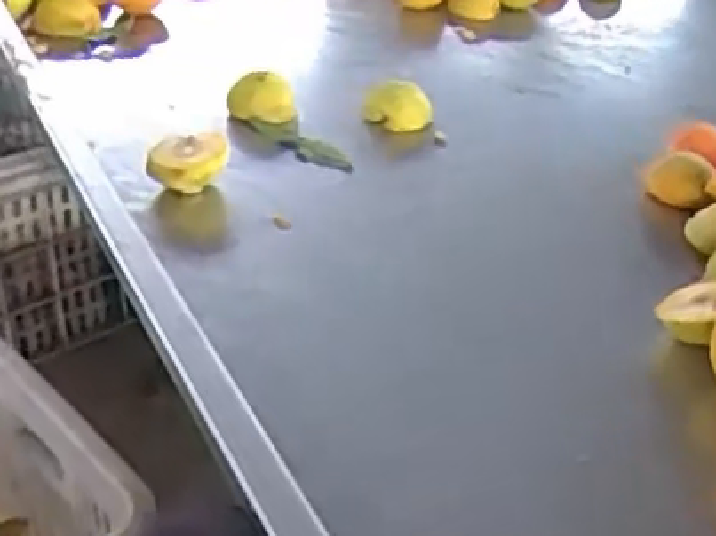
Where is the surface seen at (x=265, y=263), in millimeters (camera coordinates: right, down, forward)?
(-65, -4, 756)

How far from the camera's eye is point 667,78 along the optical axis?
111.0cm

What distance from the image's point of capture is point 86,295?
1153 millimetres

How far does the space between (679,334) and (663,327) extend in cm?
1.3

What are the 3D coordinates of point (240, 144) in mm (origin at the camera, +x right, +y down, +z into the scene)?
(-101, -109, 915)

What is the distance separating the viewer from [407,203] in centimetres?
80.8

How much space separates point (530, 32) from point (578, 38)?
0.192 feet

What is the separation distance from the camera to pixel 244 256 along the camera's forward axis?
2.531 feet

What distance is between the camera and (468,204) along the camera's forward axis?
31.16 inches

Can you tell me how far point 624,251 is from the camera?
0.740 meters

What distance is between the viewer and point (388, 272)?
0.729 m

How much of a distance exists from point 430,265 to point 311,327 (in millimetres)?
97

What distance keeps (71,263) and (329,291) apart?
51.1 centimetres

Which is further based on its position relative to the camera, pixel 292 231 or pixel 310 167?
pixel 310 167

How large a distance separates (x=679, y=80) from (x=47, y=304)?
0.740 meters

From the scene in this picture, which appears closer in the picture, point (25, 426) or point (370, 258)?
point (370, 258)

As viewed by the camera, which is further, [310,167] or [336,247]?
[310,167]

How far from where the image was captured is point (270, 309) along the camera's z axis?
0.712m

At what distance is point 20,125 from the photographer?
1.393 m

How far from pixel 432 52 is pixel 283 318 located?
537 millimetres

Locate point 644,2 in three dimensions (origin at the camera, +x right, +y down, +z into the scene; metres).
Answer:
(0.401, -0.374, 1.381)
